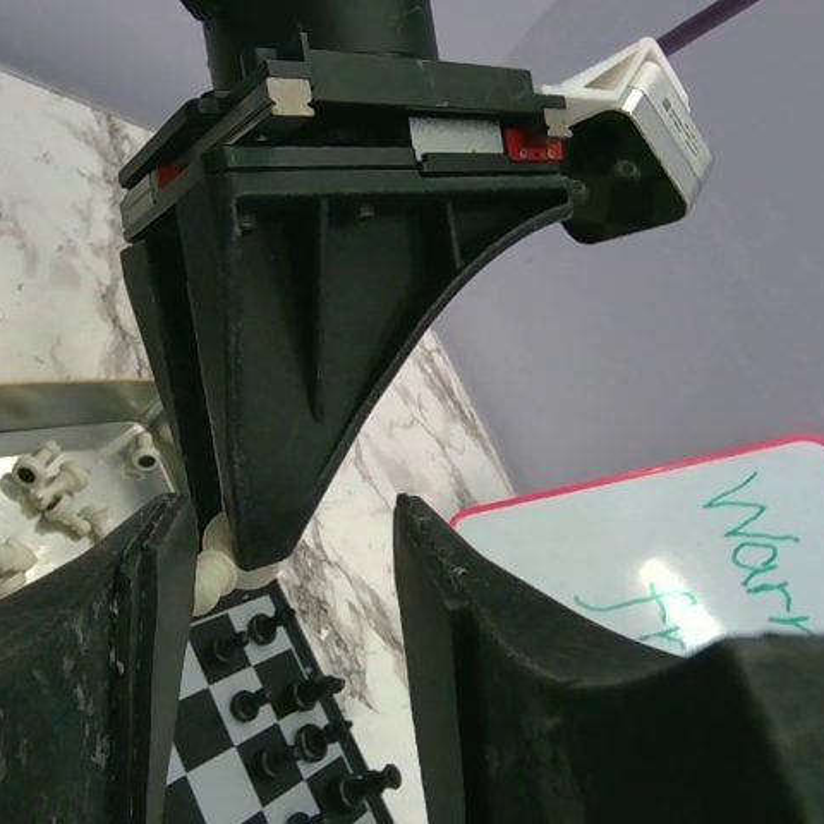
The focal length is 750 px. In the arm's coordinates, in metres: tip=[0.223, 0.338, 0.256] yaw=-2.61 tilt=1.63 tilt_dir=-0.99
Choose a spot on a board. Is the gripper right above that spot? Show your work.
Board: at (213, 754)
Spot straight below the gripper: (244, 546)
Offset right in the image ≈ 0.123 m (as if seen from straight overhead; perspective puts the point's pixel left of the landing spot)
Offset up in the image ≈ 0.044 m (as if seen from straight overhead; perspective puts the point's pixel below the landing spot)
Image right, in the arm's axes = (cos(yaw), sin(yaw)) = (cos(-2.61), sin(-2.61)) = (-0.862, -0.507)
Image up, in the arm's axes = (-sin(yaw), cos(yaw)) = (0.507, -0.862)
Move = offset right · image right + offset up · image up = 0.123 · (-0.862, -0.507) + 0.044 · (0.507, -0.862) = (-0.084, -0.100) m
Target = tip + move = (0.223, 0.338) + (-0.084, -0.100) = (0.139, 0.238) m
Length of the move = √((-0.084)² + (-0.100)²) = 0.131 m
Lined up (within 0.02 m)? 0.131 ≥ 0.02, so no
